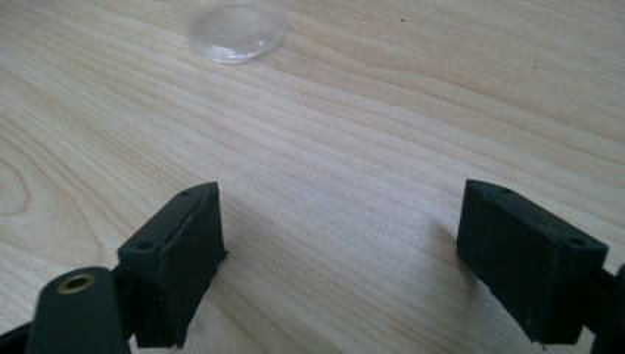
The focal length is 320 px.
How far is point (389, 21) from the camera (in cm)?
15.9
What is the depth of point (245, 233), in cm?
10.6
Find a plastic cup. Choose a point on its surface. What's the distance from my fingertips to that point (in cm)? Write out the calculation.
Where the fingertips would meet: pixel (337, 195), depth: about 11.2 cm
Plastic cup: pixel (235, 28), depth: about 15.4 cm
Ahead = object depth - fingertip depth = 15.4 - 11.2 = 4.2 cm
Right of the fingertips: about -4.6 cm
Down from the fingertips: about -7.8 cm
Straight-line distance = sqrt(ahead^2 + right^2 + down^2) = sqrt(4.2^2 + (-4.6)^2 + (-7.8)^2) = 10.0 cm
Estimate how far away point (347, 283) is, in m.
0.098
